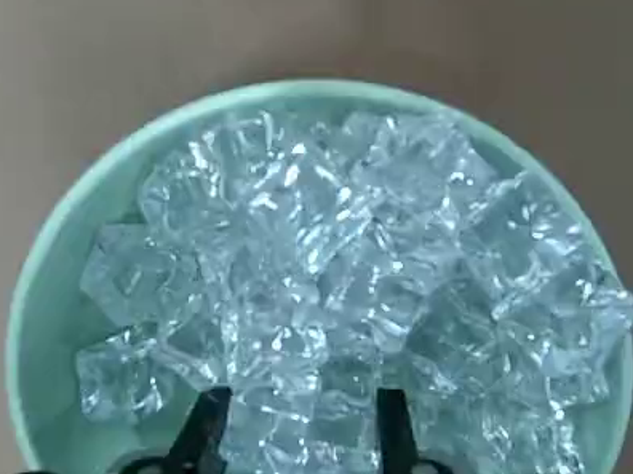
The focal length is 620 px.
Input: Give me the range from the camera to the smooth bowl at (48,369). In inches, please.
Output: 5.6 inches
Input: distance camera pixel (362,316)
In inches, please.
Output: 5.8 inches
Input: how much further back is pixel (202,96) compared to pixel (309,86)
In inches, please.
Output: 1.8 inches
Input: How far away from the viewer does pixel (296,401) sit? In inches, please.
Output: 6.0 inches
